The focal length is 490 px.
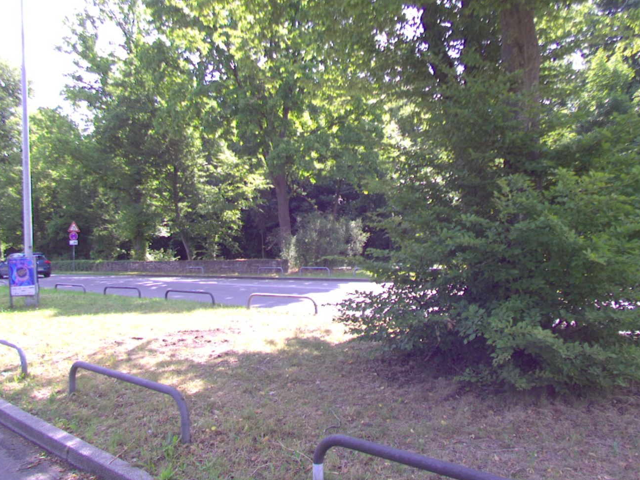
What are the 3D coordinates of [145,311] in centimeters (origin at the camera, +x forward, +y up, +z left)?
(1029, -146, 367)

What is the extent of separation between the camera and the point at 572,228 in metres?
4.00

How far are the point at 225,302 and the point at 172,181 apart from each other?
1860 centimetres

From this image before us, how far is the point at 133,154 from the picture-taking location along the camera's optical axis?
1107 inches

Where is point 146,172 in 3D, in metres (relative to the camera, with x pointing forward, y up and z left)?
(31.49, 4.20, 11.15)

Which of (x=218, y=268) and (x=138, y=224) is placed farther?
(x=138, y=224)

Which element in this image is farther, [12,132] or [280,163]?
[12,132]

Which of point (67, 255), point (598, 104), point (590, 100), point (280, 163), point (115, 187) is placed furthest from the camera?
point (67, 255)

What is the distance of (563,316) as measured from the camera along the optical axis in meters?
3.97

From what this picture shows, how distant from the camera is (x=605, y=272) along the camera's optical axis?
3.85 metres

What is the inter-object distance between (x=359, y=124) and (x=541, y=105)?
177cm

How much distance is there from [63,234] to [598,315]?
4511 cm

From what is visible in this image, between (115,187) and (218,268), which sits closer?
(218,268)

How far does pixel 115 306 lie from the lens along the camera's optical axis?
1129cm

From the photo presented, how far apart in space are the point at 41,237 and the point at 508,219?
4737cm

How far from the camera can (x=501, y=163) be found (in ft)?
15.8

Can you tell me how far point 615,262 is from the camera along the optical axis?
359 centimetres

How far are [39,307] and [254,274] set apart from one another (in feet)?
49.5

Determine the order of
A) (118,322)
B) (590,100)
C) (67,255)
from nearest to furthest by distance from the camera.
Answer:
(590,100), (118,322), (67,255)

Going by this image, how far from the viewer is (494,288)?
14.5 feet

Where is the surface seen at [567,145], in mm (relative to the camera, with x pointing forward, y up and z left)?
(4786, 874, -2359)

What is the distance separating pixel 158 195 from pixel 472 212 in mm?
35249

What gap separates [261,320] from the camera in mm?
8431
